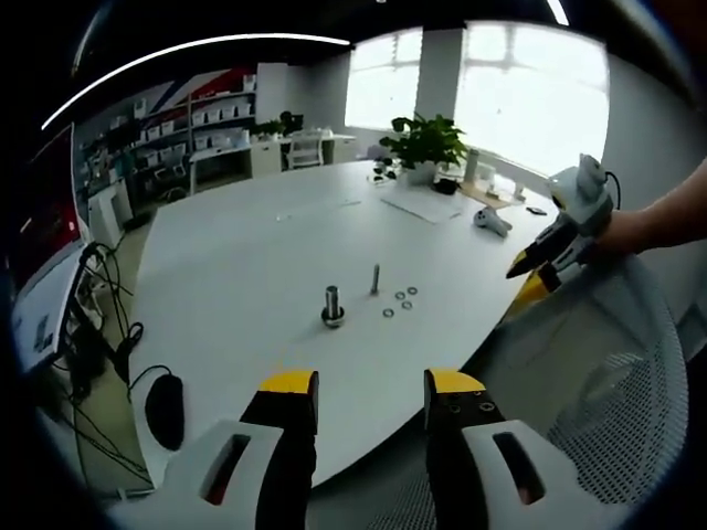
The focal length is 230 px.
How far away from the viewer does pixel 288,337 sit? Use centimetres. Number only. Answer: 32.7
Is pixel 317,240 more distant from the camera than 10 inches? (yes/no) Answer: yes
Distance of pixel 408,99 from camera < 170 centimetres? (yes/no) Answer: no
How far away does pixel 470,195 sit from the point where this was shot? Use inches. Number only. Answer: 39.4
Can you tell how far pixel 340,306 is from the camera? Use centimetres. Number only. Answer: 38.9
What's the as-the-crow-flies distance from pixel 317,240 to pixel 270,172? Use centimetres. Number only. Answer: 284.9
